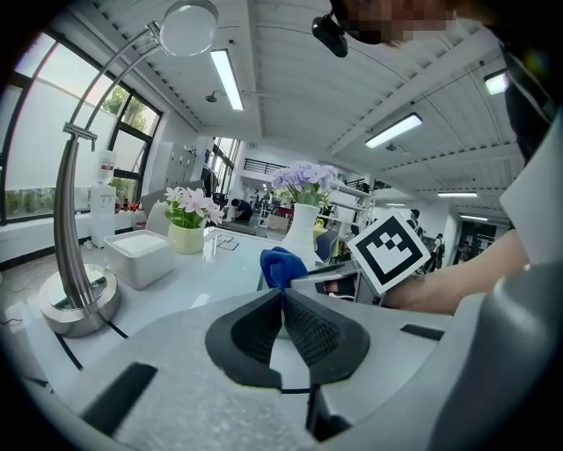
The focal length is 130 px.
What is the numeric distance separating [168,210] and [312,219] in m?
0.43

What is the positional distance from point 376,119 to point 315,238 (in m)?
2.25

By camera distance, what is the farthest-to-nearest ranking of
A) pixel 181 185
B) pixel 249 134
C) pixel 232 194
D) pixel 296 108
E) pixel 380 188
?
pixel 380 188
pixel 232 194
pixel 249 134
pixel 181 185
pixel 296 108

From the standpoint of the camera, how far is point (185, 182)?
2578 mm

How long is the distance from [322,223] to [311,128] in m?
2.15

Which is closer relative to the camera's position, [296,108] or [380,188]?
[296,108]

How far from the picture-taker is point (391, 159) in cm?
271.6

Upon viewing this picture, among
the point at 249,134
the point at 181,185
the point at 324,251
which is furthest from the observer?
the point at 249,134

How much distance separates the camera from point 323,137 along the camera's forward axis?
2844mm

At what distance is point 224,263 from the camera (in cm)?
36.8

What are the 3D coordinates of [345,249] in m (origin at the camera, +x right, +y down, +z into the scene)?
(1.365, 0.543, 2.658)

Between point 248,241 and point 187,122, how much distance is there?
389.7 cm

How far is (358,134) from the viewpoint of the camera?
2080 mm

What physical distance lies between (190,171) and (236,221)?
1.84m

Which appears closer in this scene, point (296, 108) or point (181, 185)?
point (296, 108)

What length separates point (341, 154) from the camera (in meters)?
3.33

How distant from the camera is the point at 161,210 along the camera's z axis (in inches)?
14.32

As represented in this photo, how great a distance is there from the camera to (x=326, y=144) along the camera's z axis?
3.07m

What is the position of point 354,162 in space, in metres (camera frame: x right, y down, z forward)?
(2.142, -1.808, 3.385)

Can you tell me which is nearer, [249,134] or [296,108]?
[296,108]

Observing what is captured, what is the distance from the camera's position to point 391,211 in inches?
4.91

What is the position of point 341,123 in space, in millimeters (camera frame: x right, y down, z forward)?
(1201, -2009, 2142)

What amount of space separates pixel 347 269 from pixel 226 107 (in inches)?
139.64
